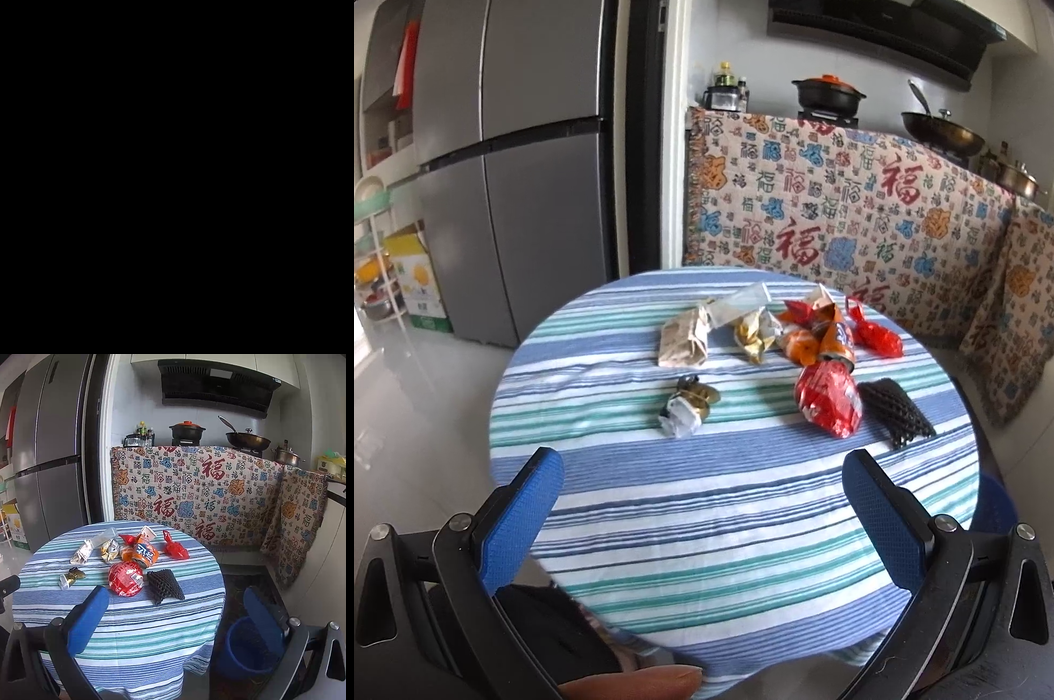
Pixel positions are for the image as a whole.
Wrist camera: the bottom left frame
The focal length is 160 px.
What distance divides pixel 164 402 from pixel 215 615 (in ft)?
4.54

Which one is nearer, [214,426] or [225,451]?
[225,451]

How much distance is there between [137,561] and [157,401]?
4.118ft

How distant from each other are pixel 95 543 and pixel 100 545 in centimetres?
1.6

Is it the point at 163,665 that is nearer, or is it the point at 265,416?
the point at 163,665

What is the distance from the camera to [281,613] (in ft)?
0.22

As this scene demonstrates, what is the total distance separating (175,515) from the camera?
0.86 m

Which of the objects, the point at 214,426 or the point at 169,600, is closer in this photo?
the point at 169,600

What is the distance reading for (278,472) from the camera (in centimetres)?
70.0

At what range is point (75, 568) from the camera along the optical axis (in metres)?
0.37

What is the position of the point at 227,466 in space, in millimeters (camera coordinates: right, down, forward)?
(261, -298, 727)

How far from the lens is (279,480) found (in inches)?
28.29

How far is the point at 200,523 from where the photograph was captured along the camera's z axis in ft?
2.87

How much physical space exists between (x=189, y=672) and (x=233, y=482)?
798 mm

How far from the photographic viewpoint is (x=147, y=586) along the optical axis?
0.37 meters

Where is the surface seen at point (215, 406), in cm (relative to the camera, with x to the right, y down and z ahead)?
(33.1, -97.2, 101.0)

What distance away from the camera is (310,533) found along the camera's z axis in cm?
52.4
